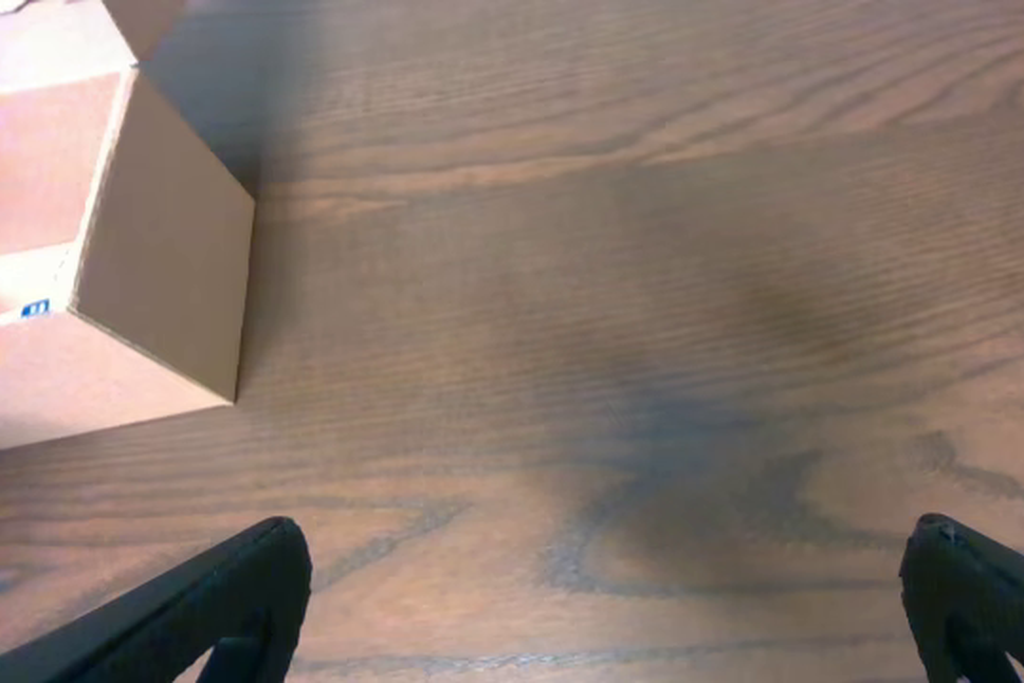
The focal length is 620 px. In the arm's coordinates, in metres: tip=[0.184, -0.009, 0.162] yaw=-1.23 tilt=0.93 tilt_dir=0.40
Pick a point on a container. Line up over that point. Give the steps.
Container: at (160, 268)
Where the gripper would land: (639, 630)
Error right in the image ≈ -0.206 m
Error up in the image ≈ 0.141 m
Image right, in the arm's axes = (cos(yaw), sin(yaw)) = (cos(-1.23), sin(-1.23)) = (0.334, -0.942)
Image up, in the arm's axes = (-sin(yaw), cos(yaw)) = (0.942, 0.334)
Move = error right · image right + error up · image up = -0.206 · (0.334, -0.942) + 0.141 · (0.942, 0.334) = (0.064, 0.241) m
Goal = tip + move = (0.184, -0.009) + (0.064, 0.241) = (0.248, 0.232) m
Distance to move = √(0.064² + 0.241²) = 0.249 m
Already lined up (within 0.02 m)? 0.249 ≥ 0.02, so no
